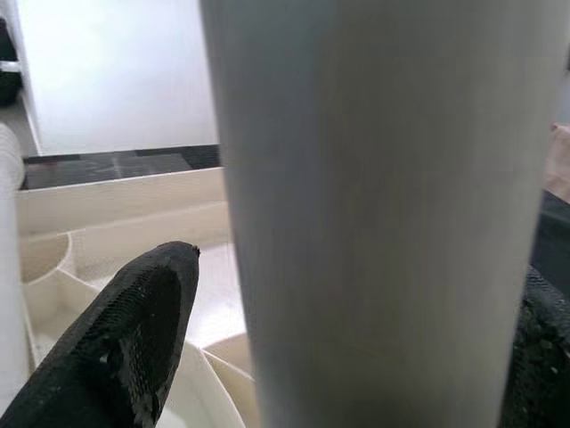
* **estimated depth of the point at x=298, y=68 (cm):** 4
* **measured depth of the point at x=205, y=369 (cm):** 18
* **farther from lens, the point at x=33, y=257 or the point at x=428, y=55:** point at x=33, y=257
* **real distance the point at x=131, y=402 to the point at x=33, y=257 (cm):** 20
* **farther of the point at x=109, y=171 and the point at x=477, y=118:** point at x=109, y=171
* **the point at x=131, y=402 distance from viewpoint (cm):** 6
